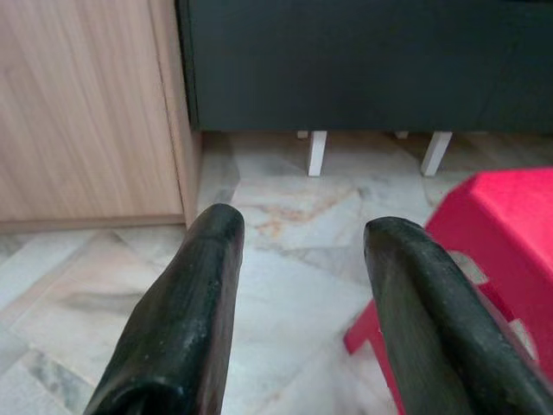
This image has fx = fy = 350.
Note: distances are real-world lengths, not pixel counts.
Give an estimate of the distance between point (486, 235) and point (136, 149). Roughly is fine.
Looks like 0.63 m.
What's the 3D distance point (87, 344) to point (72, 321)? Roughly is fine.
I'd say 0.07 m.
Say the depth of point (136, 149). Roughly is fine.
Looks like 0.71 m.
Which object lies further away from the lens, point (486, 235) or point (72, 321)?
Point (72, 321) is the more distant one.
how far away is point (178, 187) from the camera in this shot
Roughly is fine.
0.79 m, roughly.
